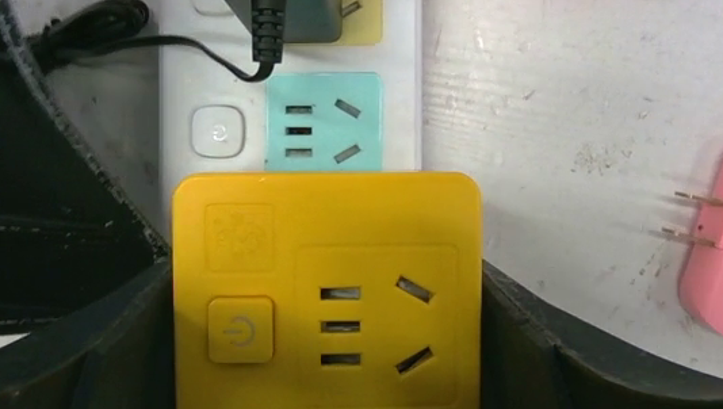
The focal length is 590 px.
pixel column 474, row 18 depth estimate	20 cm
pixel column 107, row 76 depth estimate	22 cm
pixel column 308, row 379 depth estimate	11 cm
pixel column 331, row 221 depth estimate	11 cm
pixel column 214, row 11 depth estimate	17 cm
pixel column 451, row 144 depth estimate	20 cm
